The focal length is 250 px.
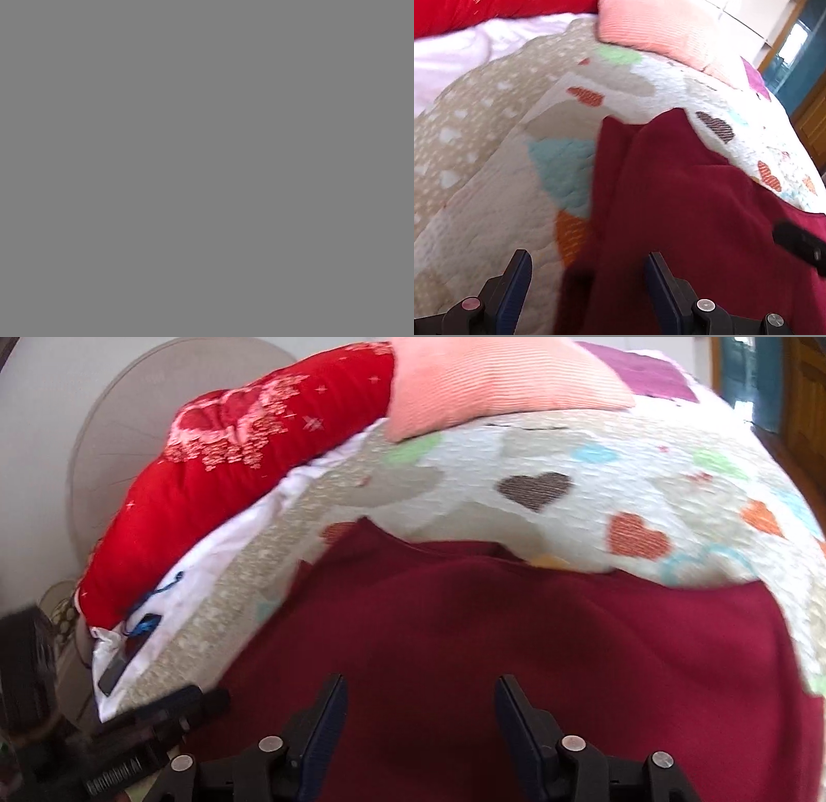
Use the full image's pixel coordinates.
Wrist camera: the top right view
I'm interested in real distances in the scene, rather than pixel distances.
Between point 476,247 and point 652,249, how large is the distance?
0.335 feet

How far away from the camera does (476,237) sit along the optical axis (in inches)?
4.98

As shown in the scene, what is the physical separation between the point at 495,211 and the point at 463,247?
3.3 centimetres

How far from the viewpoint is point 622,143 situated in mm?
206

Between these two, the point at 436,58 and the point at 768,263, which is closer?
the point at 768,263

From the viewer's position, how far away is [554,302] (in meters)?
0.121

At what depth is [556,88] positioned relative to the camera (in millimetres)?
276

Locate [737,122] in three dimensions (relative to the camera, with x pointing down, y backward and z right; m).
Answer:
(-0.087, -0.425, 0.217)

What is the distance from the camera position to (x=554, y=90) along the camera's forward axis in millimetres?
271

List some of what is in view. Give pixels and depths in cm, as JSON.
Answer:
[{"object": "dark red garment", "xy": [692, 241], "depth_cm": 15.0}, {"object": "quilted bedspread", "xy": [427, 191], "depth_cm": 12.9}]

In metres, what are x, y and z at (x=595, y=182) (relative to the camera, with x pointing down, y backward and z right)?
(0.011, -0.182, -0.018)

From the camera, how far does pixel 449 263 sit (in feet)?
0.356

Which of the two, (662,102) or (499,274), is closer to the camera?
(499,274)

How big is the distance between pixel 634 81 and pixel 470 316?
37.0cm

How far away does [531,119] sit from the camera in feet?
0.731

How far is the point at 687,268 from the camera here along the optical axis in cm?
13.7

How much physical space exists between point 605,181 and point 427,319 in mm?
144

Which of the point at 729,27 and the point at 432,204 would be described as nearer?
the point at 432,204
